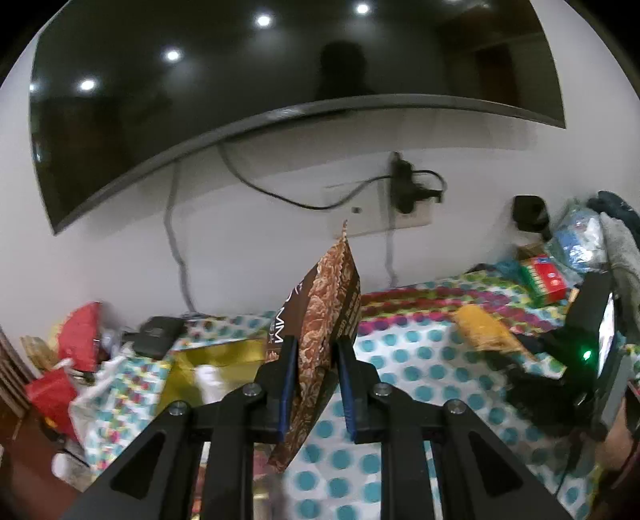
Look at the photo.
[request] Pick the farther one: point (451, 140) or point (268, 297). Reply in plain English.
[reply] The farther one is point (268, 297).
[request] Estimate the real-world distance between point (268, 297) and point (466, 197). Reply in plain English.
[reply] Roughly 40.6 cm in a straight line.
[request] Is point (365, 340) less than 20 cm out from the lens?
[reply] Nope.
[request] I want the one farther from the camera, point (311, 137) or point (291, 268). Reply in plain English.
[reply] It would be point (291, 268).
[request] Between point (466, 197) and point (393, 415), what's closest to the camera? Reply in plain English.
[reply] Point (393, 415) sits closer.
[request] Using depth, how far is point (393, 415) from point (291, 268)? Reply in plain English.
[reply] About 36.9 cm, straight-line.
